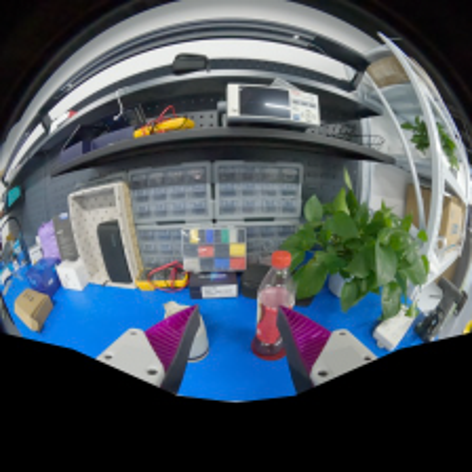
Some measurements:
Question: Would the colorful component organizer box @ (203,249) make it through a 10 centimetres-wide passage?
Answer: no

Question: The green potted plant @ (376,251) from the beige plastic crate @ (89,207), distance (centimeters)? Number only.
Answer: 84.2

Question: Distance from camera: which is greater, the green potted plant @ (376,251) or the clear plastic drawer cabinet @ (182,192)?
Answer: clear plastic drawer cabinet

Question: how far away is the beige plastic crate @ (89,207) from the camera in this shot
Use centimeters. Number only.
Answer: 50.9

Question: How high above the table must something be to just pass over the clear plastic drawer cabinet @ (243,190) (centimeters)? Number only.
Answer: 37.1

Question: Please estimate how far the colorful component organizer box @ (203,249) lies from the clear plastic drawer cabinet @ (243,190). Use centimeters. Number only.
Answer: 21.8

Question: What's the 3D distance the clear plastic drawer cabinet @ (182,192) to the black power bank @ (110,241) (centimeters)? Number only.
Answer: 28.1

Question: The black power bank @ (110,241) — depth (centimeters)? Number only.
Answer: 48.0

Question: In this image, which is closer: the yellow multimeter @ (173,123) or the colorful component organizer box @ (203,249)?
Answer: yellow multimeter

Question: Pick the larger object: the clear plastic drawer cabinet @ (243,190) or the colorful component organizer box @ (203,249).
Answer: clear plastic drawer cabinet

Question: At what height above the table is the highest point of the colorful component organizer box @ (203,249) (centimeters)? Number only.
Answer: 18.2

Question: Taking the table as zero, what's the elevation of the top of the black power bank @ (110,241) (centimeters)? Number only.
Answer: 22.9

